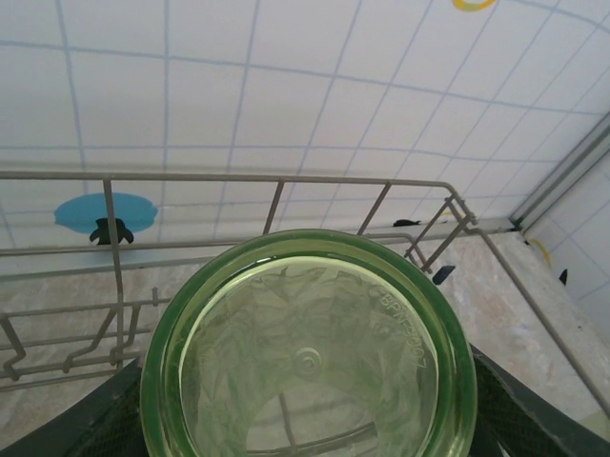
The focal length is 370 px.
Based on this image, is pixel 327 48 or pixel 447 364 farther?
pixel 327 48

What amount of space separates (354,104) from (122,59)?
20.4 cm

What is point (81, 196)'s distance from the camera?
1.119 ft

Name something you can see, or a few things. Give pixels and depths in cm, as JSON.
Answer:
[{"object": "translucent green tumbler", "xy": [306, 352], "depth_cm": 8.4}]

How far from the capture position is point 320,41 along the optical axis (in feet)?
0.996

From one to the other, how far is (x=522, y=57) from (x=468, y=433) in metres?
0.429

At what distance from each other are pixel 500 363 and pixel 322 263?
416mm

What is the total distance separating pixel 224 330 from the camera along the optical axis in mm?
81

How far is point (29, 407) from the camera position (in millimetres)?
268

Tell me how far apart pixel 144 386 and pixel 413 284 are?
0.058 metres

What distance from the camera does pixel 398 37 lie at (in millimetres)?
324

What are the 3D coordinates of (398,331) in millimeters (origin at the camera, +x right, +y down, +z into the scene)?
(20, 22, 79)

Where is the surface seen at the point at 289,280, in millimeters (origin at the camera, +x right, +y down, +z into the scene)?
(-3, 11, 83)

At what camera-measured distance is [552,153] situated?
54.3cm

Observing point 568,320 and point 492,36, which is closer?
point 492,36

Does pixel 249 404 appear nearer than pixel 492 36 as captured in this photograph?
Yes

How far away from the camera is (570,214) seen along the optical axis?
1.927 ft

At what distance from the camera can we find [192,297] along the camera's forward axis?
0.258 ft
